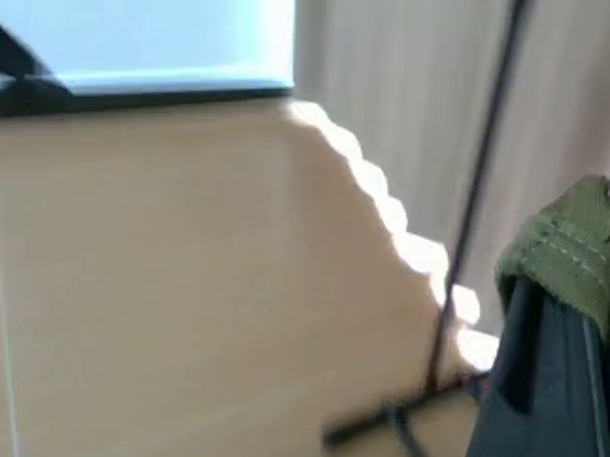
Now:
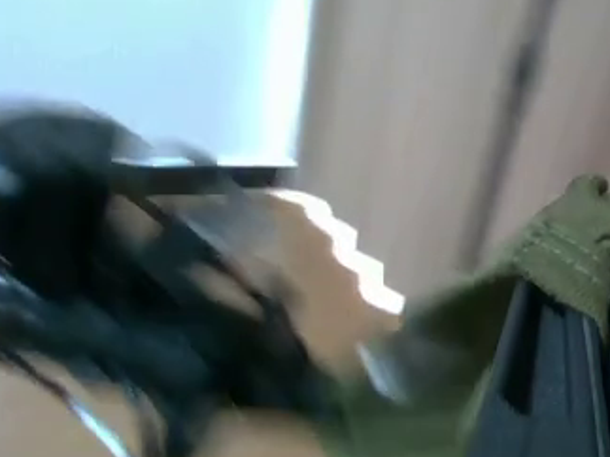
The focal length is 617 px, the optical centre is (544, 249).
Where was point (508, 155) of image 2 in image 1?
[517, 65]
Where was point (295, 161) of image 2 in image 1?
[296, 76]
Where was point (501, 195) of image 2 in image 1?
[510, 108]
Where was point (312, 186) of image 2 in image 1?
[315, 102]
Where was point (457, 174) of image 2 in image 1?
[464, 87]
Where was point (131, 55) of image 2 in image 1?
out of view
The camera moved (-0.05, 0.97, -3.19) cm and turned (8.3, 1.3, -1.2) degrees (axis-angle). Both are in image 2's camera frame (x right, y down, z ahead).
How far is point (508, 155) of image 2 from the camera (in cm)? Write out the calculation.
Same point in image 1: (517, 65)
Lens distortion: small
With the camera's turn undone = (517, 65) rotated by (-8.3, -1.3, 1.2) degrees = (507, 158)
Parallax in y = 158 - 155 = 3 px, too small to triangulate
Estimated depth: about 99.4 cm
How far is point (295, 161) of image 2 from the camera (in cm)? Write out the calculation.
Same point in image 1: (296, 76)
Lens distortion: small
With the camera's turn undone = (296, 76) rotated by (-8.3, -1.3, 1.2) degrees = (290, 163)
Parallax in x = 290 - 295 = -5 px, too small to triangulate
Estimated depth: about 159.2 cm
